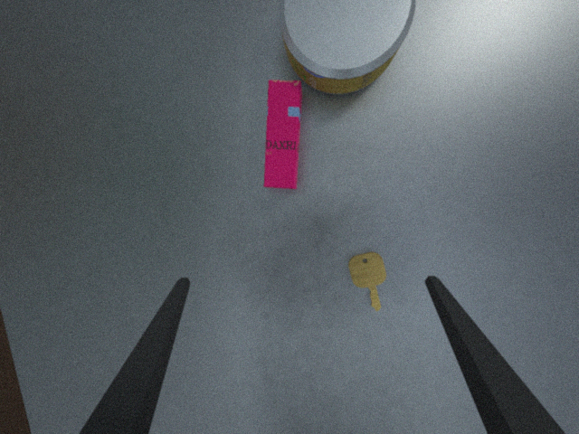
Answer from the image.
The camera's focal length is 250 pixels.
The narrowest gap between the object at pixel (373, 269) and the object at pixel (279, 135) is 2.9 inches.
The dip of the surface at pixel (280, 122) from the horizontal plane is 0 deg.
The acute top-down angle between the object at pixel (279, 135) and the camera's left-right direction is 87 deg.
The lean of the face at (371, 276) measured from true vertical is 90 deg.
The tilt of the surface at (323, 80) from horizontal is 89 deg.
